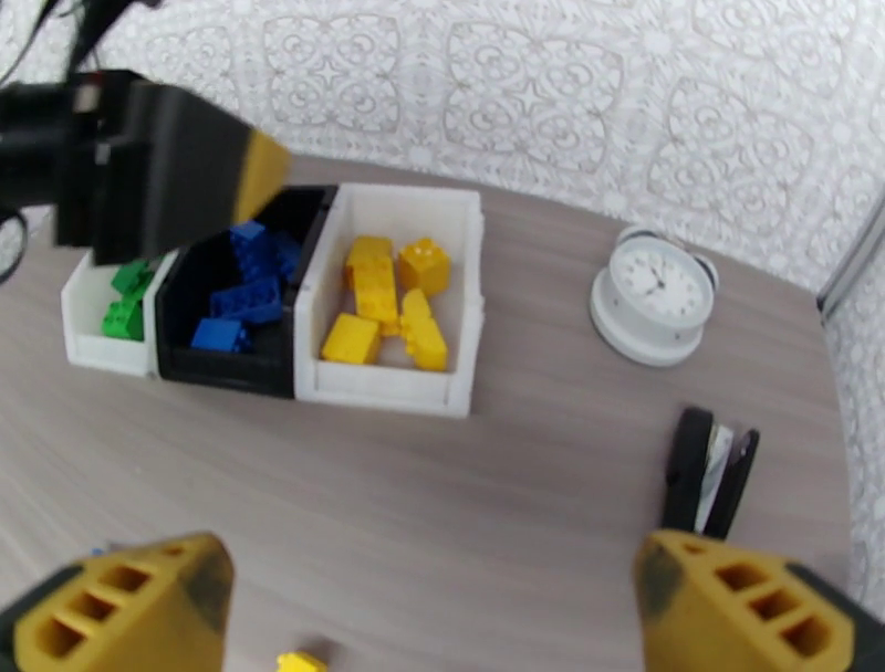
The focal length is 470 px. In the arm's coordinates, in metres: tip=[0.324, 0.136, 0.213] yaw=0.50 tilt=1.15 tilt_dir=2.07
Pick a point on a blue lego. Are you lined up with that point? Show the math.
Blue lego: pixel (216, 334)
Where the gripper would land if lowered straight down: (441, 624)
Offset right in the picture: about -0.176 m
Offset up in the picture: about 0.195 m
Picture right, in the arm's axes = (cos(yaw), sin(yaw)) = (cos(0.50), sin(0.50)) = (0.878, 0.479)
Picture up, in the arm's axes = (-sin(yaw), cos(yaw)) = (-0.479, 0.878)
Move = offset right * picture right + offset up * picture up = -0.176 * (0.878, 0.479) + 0.195 * (-0.479, 0.878) = (-0.248, 0.087) m
New position = tip + move = (0.324, 0.136) + (-0.248, 0.087) = (0.076, 0.223) m
Distance to move = sqrt((-0.248)^2 + 0.087^2) = 0.263 m
Lined up (within 0.02 m)? 0.263 >= 0.02, so no
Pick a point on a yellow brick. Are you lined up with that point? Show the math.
Yellow brick: pixel (354, 337)
Where the gripper would land if lowered straight down: (441, 624)
Offset right in the picture: about -0.062 m
Offset up in the picture: about 0.195 m
Picture right, in the arm's axes = (cos(yaw), sin(yaw)) = (cos(0.50), sin(0.50)) = (0.878, 0.479)
Picture up, in the arm's axes = (-sin(yaw), cos(yaw)) = (-0.479, 0.878)
Move = offset right * picture right + offset up * picture up = -0.062 * (0.878, 0.479) + 0.195 * (-0.479, 0.878) = (-0.148, 0.142) m
New position = tip + move = (0.324, 0.136) + (-0.148, 0.142) = (0.176, 0.278) m
Distance to move = sqrt((-0.148)^2 + 0.142^2) = 0.205 m
Lined up (within 0.02 m)? 0.205 >= 0.02, so no
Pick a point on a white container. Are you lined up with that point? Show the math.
White container: pixel (401, 213)
Where the gripper would land if lowered straight down: (441, 624)
Offset right in the picture: about -0.033 m
Offset up in the picture: about 0.310 m
Picture right, in the arm's axes = (cos(yaw), sin(yaw)) = (cos(0.50), sin(0.50)) = (0.878, 0.479)
Picture up, in the arm's axes = (-sin(yaw), cos(yaw)) = (-0.479, 0.878)
Move = offset right * picture right + offset up * picture up = -0.033 * (0.878, 0.479) + 0.310 * (-0.479, 0.878) = (-0.177, 0.256) m
New position = tip + move = (0.324, 0.136) + (-0.177, 0.256) = (0.147, 0.392) m
Distance to move = sqrt((-0.177)^2 + 0.256^2) = 0.311 m
Lined up (within 0.02 m)? 0.311 >= 0.02, so no
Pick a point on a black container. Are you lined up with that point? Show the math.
Black container: pixel (204, 269)
Where the gripper would land if lowered straight down: (441, 624)
Offset right in the picture: about -0.203 m
Offset up in the picture: about 0.254 m
Picture right, in the arm's axes = (cos(yaw), sin(yaw)) = (cos(0.50), sin(0.50)) = (0.878, 0.479)
Picture up, in the arm's axes = (-sin(yaw), cos(yaw)) = (-0.479, 0.878)
Move = offset right * picture right + offset up * picture up = -0.203 * (0.878, 0.479) + 0.254 * (-0.479, 0.878) = (-0.300, 0.126) m
New position = tip + move = (0.324, 0.136) + (-0.300, 0.126) = (0.024, 0.262) m
Distance to move = sqrt((-0.300)^2 + 0.126^2) = 0.325 m
Lined up (within 0.02 m)? 0.325 >= 0.02, so no
